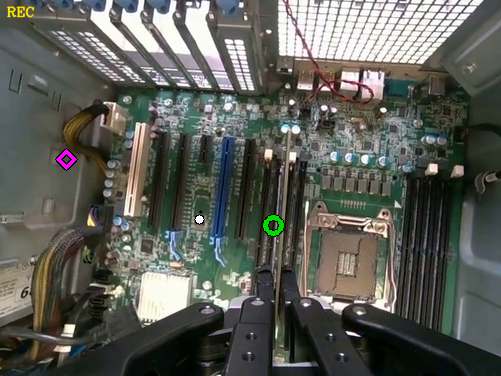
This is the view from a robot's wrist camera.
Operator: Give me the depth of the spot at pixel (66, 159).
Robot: Looks like 25.1 cm.
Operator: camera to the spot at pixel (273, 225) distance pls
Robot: 27.4 cm.
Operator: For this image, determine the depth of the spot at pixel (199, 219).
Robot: 28.5 cm or so.
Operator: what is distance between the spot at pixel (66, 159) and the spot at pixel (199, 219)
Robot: About 12.2 cm apart.
